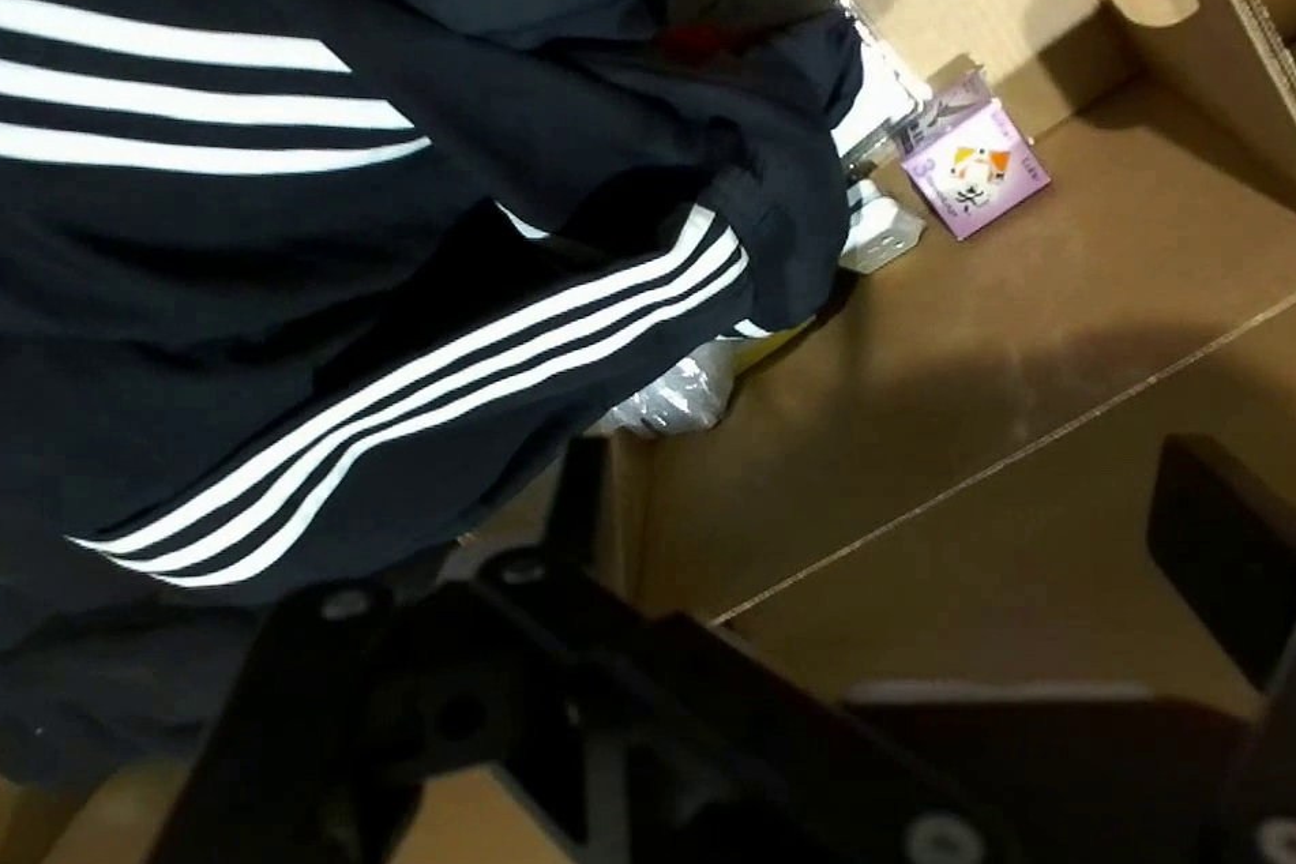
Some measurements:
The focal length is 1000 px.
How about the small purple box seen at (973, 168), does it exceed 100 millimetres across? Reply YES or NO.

NO

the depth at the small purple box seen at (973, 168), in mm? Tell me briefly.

About 564 millimetres from the camera.

